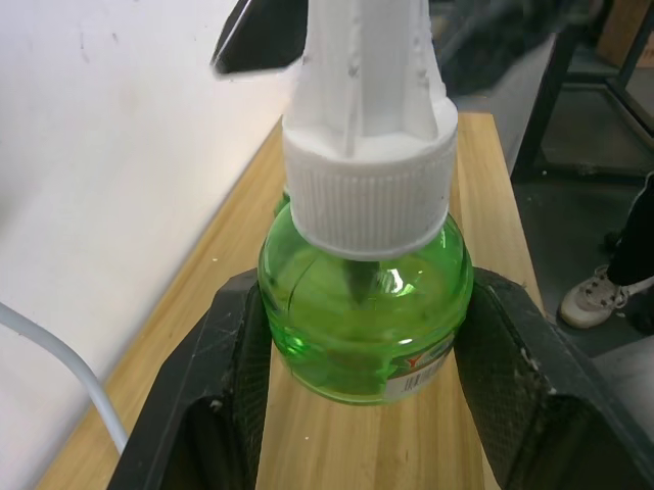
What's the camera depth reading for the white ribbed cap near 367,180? 0.054 metres
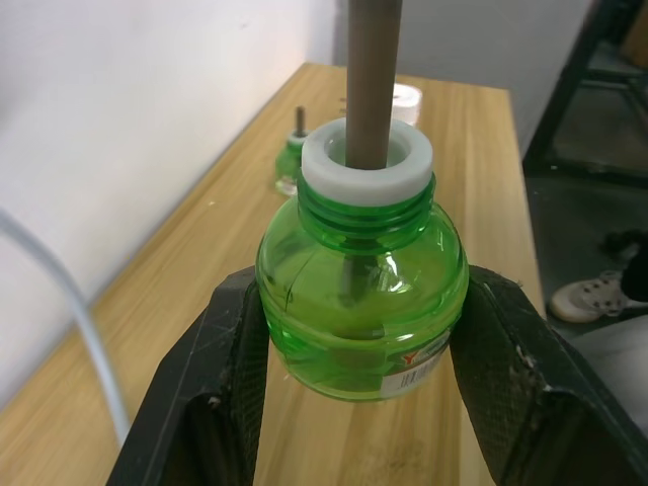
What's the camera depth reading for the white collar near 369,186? 0.060 metres
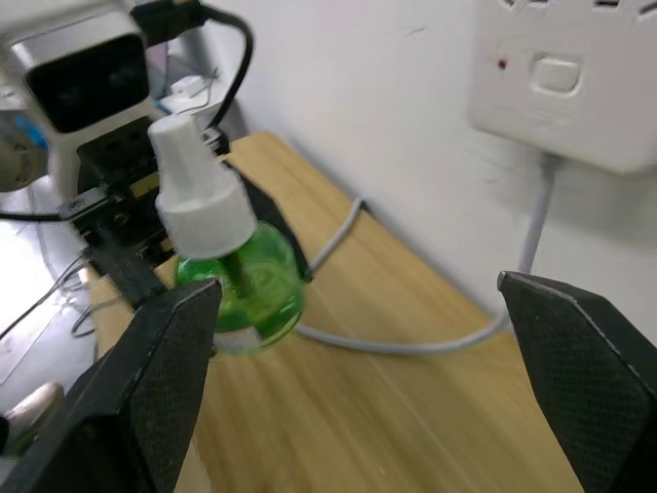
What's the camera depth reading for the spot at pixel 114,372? 0.062 metres
